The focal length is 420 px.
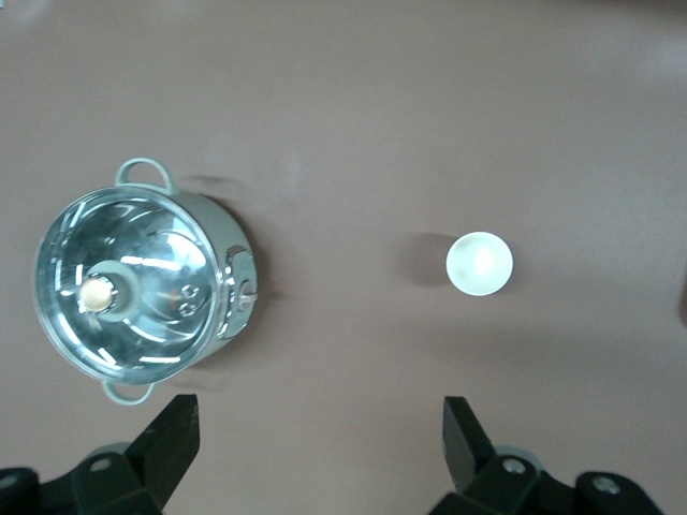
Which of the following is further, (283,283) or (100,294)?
(283,283)

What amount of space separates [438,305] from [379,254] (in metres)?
0.111

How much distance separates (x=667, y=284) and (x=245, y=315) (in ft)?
1.864

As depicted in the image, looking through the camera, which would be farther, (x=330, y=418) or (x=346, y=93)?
(x=330, y=418)

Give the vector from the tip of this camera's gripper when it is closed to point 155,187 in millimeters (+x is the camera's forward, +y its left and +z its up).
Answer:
(332, 220, 152)

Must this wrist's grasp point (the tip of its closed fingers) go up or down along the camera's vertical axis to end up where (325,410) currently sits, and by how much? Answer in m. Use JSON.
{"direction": "down", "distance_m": 0.161}

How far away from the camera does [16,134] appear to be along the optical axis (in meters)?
0.643

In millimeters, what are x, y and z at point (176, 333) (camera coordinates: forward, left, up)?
(562, 231, -96)

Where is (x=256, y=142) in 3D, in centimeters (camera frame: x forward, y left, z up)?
(60.3, 13.2, 17.4)

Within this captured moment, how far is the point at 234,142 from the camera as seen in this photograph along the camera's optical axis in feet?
1.991

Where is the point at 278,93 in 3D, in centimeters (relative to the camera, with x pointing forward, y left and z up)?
(59.4, 9.8, 24.1)

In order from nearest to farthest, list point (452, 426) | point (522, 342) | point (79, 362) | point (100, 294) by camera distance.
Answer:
point (452, 426)
point (100, 294)
point (79, 362)
point (522, 342)

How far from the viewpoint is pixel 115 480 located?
99 mm

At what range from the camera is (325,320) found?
61.3cm

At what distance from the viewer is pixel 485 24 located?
0.556 metres

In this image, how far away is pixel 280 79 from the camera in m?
0.592

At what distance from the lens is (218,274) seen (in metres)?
0.488

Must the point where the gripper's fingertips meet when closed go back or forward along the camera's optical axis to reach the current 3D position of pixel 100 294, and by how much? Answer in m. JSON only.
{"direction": "forward", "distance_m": 0.279}

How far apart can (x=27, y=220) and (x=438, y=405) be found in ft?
2.287

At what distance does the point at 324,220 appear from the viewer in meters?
0.601

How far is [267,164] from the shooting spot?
1.982ft

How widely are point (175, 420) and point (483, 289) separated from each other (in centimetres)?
43.7

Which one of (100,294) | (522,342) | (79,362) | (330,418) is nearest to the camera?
(100,294)

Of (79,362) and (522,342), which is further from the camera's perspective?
(522,342)

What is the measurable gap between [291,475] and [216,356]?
0.714 feet

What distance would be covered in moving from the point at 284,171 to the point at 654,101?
0.502m

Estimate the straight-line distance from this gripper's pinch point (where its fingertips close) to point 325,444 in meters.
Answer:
0.512
